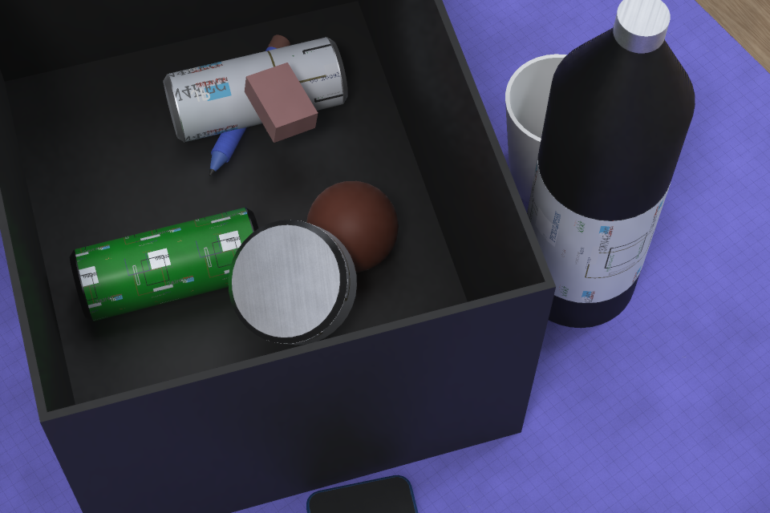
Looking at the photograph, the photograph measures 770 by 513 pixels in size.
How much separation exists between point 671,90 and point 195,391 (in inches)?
12.90

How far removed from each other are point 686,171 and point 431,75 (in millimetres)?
249

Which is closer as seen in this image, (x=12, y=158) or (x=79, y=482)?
(x=79, y=482)

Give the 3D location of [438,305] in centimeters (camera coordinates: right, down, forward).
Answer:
(3.9, 3.6, 112.3)

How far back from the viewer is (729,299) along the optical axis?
113.2 cm

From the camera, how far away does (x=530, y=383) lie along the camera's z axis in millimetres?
1005

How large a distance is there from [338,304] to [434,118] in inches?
5.89

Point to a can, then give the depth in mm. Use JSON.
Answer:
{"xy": [292, 282], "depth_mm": 1047}

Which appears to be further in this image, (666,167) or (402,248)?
(402,248)

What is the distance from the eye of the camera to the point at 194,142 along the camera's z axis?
1.189 meters

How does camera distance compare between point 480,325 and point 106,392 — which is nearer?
point 480,325

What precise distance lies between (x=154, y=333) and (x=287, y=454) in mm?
176

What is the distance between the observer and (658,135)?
912 millimetres

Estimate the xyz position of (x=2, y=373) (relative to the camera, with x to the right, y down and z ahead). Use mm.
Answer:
(-273, 83, 1096)

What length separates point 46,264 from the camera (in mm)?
1135

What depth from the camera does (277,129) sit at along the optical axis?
1114mm

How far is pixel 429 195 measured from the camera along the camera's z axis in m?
1.166

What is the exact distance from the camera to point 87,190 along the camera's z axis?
116.7 cm
